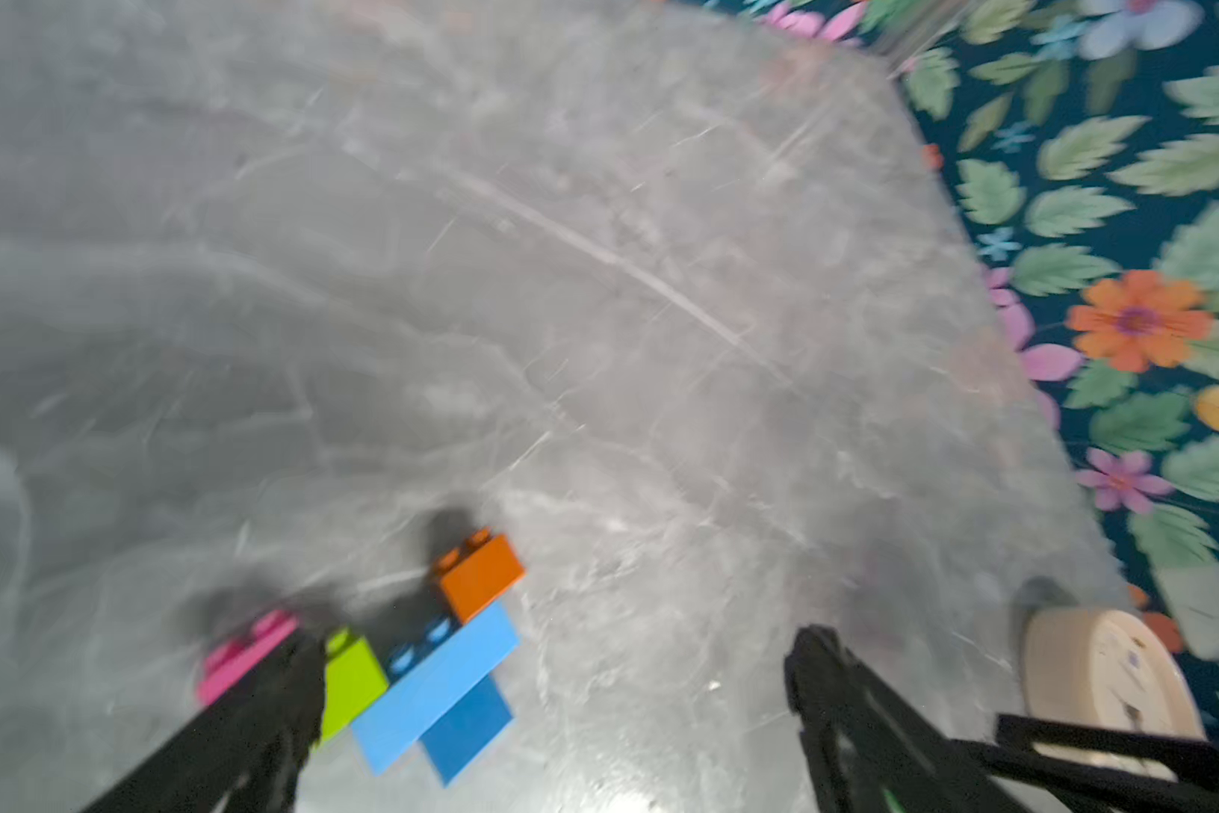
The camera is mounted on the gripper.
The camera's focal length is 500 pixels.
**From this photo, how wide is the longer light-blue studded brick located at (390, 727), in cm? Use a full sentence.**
The longer light-blue studded brick located at (390, 727) is approximately 2.0 centimetres in width.

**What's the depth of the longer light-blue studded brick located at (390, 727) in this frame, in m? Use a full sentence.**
The longer light-blue studded brick located at (390, 727) has a depth from the camera of 0.181 metres.

